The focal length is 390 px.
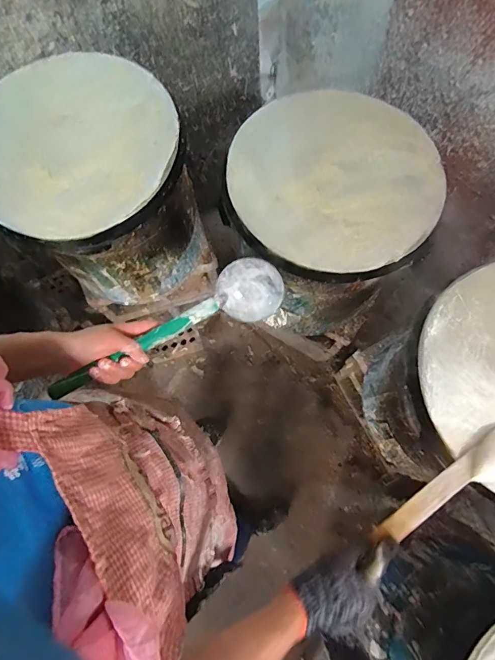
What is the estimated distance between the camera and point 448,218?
116.3 cm

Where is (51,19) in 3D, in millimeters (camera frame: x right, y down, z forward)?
(-421, -669, 847)

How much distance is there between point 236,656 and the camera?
0.420m

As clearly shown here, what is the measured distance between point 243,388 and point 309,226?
88.1 cm

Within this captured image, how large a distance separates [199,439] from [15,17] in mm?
957

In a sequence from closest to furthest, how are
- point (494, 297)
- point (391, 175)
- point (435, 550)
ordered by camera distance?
point (494, 297) → point (391, 175) → point (435, 550)

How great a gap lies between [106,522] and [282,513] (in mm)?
1141

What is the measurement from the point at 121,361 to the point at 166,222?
0.411 m

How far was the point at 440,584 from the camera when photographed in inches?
28.14

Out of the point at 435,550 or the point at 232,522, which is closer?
the point at 232,522

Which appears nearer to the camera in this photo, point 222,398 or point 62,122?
point 62,122

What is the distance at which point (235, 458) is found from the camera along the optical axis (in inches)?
53.62

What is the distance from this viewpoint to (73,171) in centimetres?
69.6

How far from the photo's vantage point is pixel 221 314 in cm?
154.0

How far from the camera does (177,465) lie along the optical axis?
1.692 feet

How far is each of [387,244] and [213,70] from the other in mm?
828

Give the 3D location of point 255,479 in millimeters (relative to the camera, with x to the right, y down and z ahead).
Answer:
(31, 506, 1342)

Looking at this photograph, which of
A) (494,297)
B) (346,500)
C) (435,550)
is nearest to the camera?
(494,297)

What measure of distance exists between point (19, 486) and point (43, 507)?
0.022 meters

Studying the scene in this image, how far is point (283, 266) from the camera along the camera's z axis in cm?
66.5

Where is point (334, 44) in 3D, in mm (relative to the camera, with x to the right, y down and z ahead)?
(234, -762, 1033)

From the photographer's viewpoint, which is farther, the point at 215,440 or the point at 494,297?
the point at 215,440

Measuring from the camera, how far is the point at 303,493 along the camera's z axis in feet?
4.359
